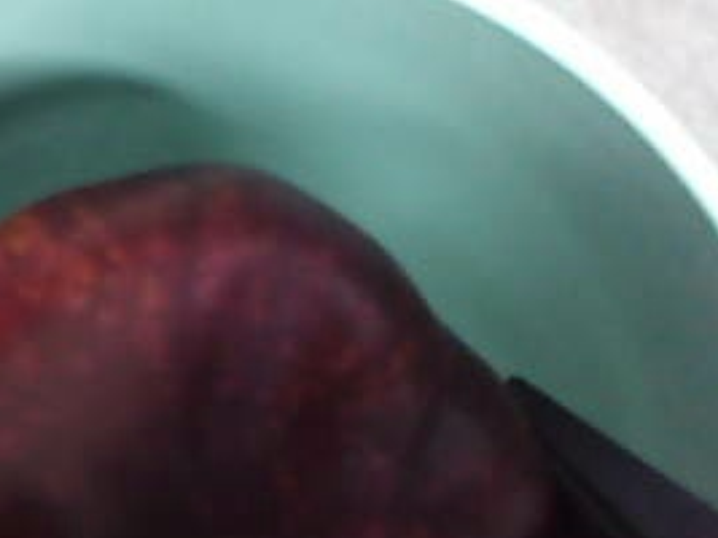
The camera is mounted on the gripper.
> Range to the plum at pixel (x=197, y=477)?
The depth is 8.6 centimeters.
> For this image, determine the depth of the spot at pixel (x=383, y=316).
9.6 centimeters or so.
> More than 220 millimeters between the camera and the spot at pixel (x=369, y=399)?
nope
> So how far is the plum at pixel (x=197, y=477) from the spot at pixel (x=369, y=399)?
Estimated: 1.4 centimeters.
